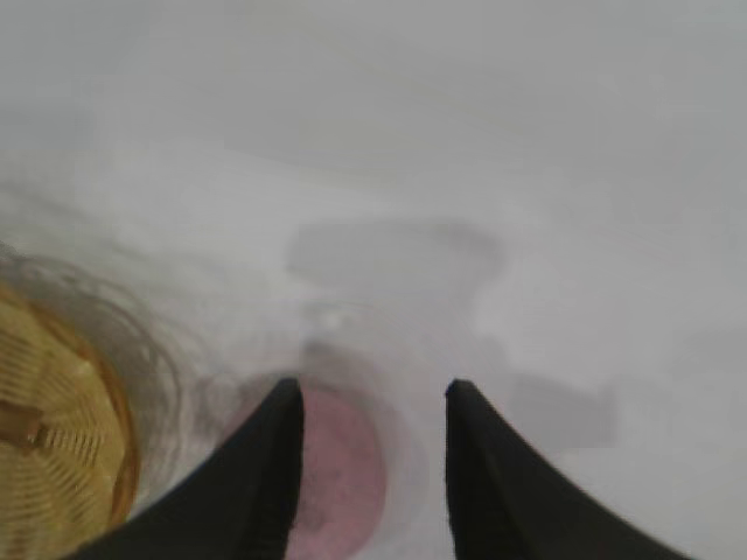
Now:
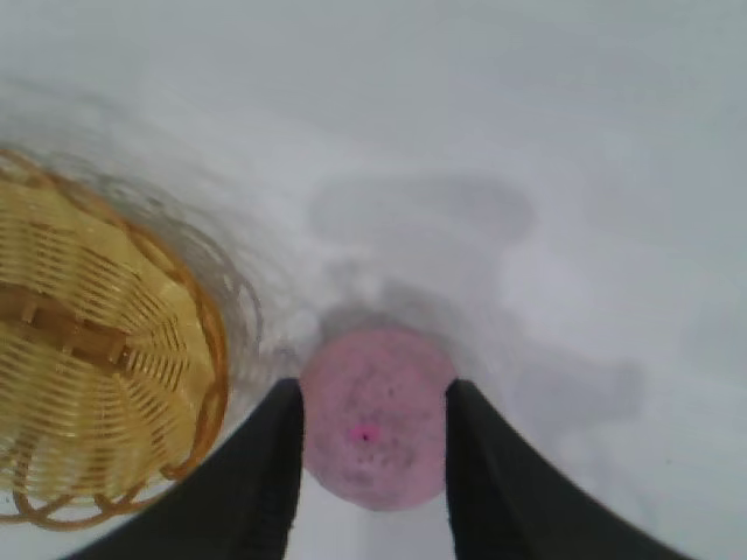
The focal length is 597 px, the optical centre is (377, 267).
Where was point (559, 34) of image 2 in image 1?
[444, 101]
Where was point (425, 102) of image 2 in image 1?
[326, 169]
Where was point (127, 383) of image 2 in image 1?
[46, 461]
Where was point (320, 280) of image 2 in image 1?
[236, 344]
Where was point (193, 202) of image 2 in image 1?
[108, 277]
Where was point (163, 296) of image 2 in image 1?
[76, 374]
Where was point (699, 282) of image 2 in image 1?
[591, 322]
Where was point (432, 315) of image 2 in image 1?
[346, 371]
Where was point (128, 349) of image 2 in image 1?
[46, 427]
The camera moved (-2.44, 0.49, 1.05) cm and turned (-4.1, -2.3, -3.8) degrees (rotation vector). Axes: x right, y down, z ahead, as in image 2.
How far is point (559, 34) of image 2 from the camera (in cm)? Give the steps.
Same point in image 1: (444, 101)
Lens distortion: small
With the camera's turn undone = (444, 101) rotated by (4.1, 2.3, 3.8) degrees = (483, 59)
Disparity in x = 483 − 559 = -76 px
Pixels from centre = 483 − 377 = 106 px
Depth = (focal length × move right − pixels from centre × move ahead) ÷ disparity = (597 × (-2.44) − 106 × 1.05) ÷ (-76) = (-1456.68 − 111.3) ÷ (-76) = -1567.98 ÷ (-76) = 20.6 cm
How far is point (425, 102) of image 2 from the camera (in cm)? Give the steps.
Same point in image 1: (326, 169)
Lens distortion: small
With the camera's turn undone = (326, 169) rotated by (4.1, 2.3, 3.8) degrees = (358, 122)
Disparity in x = 358 − 425 = -67 px
Pixels from centre = 358 − 377 = -19 px
Depth = (focal length × move right − pixels from centre × move ahead) ÷ disparity = (597 × (-2.44) − (-19) × 1.05) ÷ (-67) = (-1456.68 − (-19.95)) ÷ (-67) = -1436.73 ÷ (-67) = 21.4 cm
